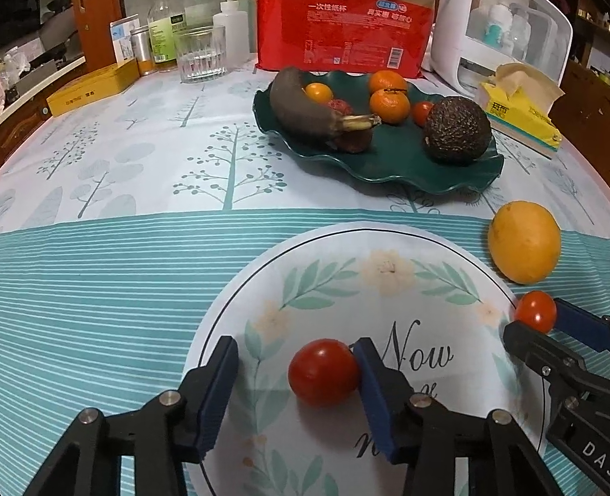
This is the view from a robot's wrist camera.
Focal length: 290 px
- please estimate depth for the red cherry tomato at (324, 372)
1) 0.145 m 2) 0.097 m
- 2
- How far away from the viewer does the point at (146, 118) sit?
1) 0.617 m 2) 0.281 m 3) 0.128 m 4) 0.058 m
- 2
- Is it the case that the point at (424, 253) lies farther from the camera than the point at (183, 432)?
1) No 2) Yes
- 2
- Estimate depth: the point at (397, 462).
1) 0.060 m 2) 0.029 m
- 1
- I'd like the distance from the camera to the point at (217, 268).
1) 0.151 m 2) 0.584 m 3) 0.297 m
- 1
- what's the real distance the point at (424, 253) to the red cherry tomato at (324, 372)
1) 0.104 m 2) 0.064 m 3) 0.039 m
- 1
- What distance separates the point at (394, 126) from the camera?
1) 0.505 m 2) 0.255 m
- 2
